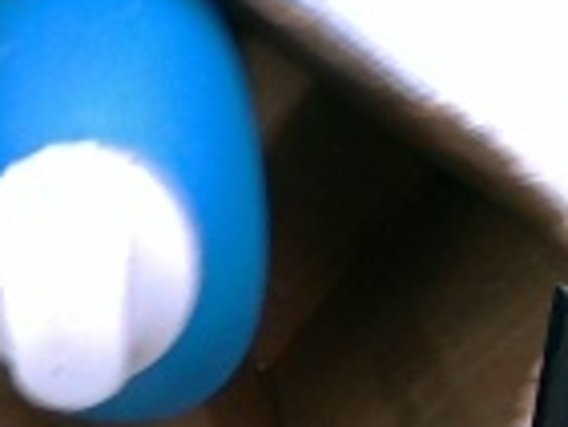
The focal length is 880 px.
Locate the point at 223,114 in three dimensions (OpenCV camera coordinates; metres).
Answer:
(-0.010, -0.015, 0.140)

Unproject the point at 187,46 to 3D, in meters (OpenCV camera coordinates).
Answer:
(-0.016, -0.026, 0.140)

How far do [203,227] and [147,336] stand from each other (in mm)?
20

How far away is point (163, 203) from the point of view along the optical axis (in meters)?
0.116

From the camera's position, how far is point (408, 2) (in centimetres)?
30.4

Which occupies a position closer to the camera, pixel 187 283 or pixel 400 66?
pixel 187 283

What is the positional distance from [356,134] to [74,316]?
0.207 m

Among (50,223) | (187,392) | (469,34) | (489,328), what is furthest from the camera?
(469,34)

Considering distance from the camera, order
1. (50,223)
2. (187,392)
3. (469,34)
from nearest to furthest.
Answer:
(50,223) → (187,392) → (469,34)

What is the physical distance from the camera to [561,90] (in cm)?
31.3

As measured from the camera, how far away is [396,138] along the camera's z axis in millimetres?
307

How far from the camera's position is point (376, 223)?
312mm

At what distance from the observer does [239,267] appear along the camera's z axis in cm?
13.9

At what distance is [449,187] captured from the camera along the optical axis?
276mm

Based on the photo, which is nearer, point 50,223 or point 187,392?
point 50,223

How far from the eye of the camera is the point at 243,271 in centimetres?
14.0

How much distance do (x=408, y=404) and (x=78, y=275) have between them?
109mm

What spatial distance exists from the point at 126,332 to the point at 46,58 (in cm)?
4.6

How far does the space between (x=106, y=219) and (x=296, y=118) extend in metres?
0.198

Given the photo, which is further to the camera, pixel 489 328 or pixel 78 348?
pixel 489 328

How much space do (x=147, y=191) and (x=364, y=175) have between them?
200 mm

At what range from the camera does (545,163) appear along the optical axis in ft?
1.039

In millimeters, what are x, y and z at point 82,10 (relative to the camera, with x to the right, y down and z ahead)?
(-32, -32, 137)
